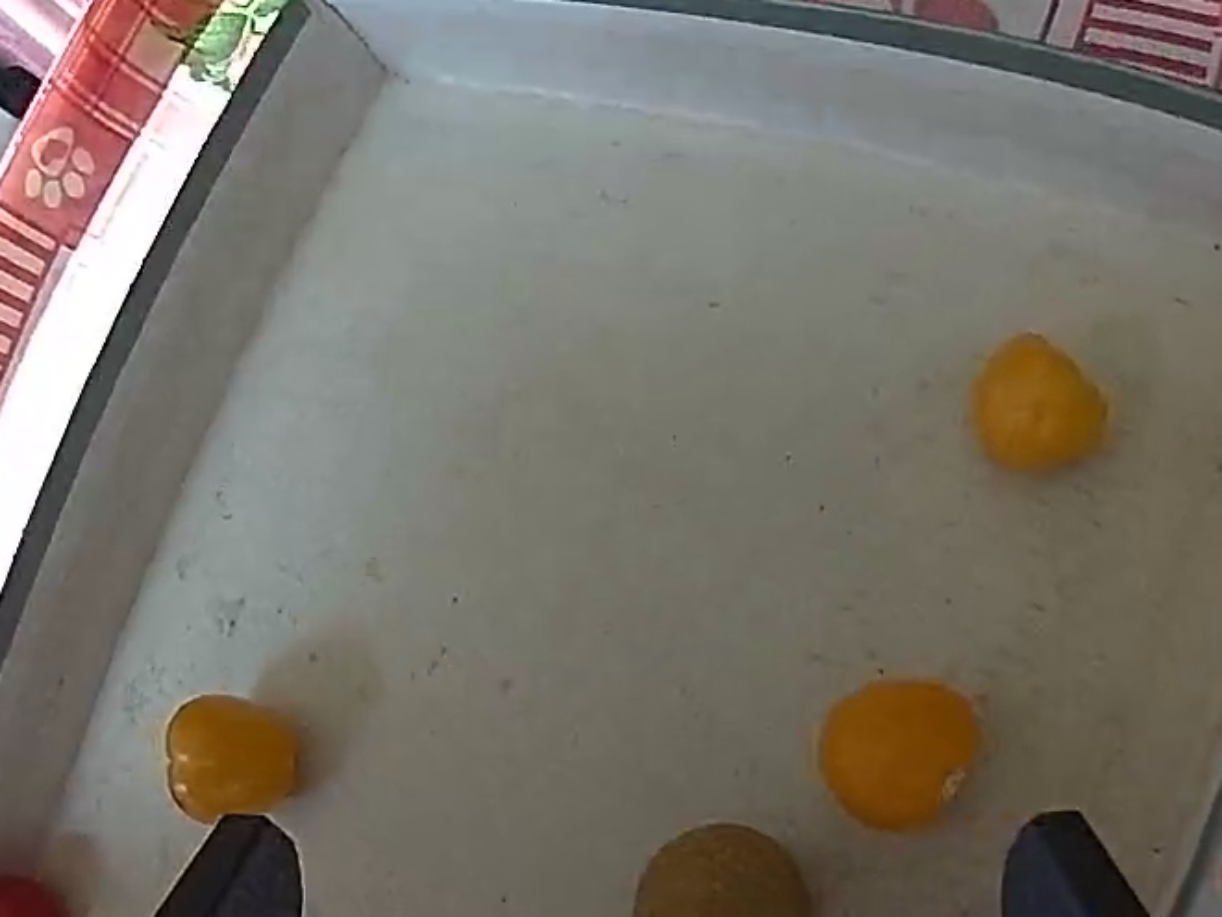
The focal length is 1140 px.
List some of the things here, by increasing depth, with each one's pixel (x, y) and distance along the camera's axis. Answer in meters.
1. yellow tomato: [893, 753], 0.148 m
2. yellow tomato: [1034, 410], 0.154 m
3. yellow tomato: [226, 754], 0.185 m

